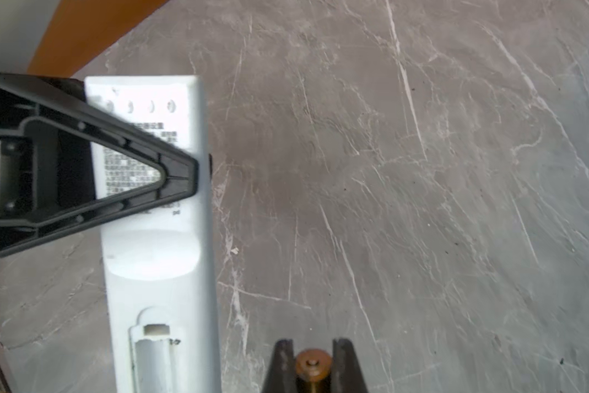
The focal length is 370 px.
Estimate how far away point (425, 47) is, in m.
0.458
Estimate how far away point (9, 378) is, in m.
0.330
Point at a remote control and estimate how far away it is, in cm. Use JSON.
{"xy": [162, 285], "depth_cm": 16.9}
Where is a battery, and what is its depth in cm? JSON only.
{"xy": [313, 377], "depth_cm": 7.9}
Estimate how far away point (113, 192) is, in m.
0.163
